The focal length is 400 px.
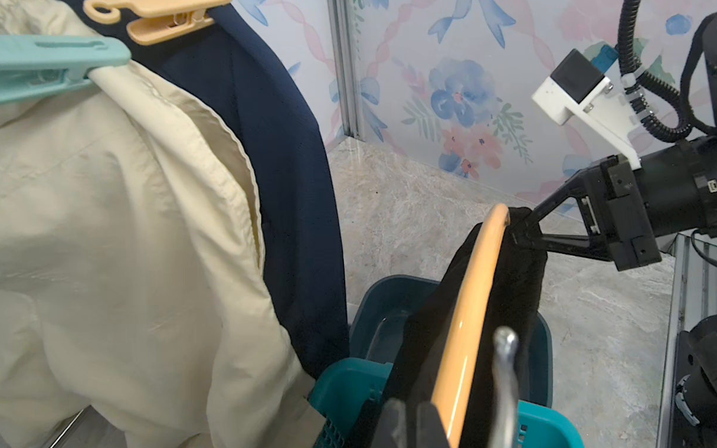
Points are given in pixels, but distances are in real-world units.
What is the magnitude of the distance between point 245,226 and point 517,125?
626 mm

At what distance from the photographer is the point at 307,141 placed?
0.269 m

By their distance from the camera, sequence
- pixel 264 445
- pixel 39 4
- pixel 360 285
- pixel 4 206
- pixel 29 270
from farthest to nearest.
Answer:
pixel 360 285 → pixel 264 445 → pixel 29 270 → pixel 4 206 → pixel 39 4

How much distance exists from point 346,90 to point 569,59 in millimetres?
694

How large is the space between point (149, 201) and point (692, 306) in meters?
0.701

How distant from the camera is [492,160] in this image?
0.794 metres

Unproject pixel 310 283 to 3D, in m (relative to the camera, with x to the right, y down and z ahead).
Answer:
(-0.037, 0.045, 0.348)

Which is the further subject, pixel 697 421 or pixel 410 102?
pixel 410 102

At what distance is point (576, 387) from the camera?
490mm

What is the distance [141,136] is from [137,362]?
22.5 centimetres

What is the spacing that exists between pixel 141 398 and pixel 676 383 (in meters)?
0.608

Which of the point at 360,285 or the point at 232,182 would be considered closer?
the point at 232,182

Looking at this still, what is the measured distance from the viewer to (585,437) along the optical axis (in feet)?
1.476

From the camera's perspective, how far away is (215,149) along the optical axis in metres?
0.262

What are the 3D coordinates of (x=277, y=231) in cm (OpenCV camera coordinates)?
(-6.1, 0.4, 33.0)

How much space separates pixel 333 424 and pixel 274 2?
63.2 centimetres

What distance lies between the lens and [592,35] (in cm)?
54.9

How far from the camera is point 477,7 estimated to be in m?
0.640

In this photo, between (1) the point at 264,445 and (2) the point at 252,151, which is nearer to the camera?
(2) the point at 252,151

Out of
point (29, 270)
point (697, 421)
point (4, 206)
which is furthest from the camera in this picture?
point (697, 421)

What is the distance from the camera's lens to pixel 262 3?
27.22 inches

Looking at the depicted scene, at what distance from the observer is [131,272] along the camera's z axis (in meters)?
0.294

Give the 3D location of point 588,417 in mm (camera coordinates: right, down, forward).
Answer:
(283, 222, 464)
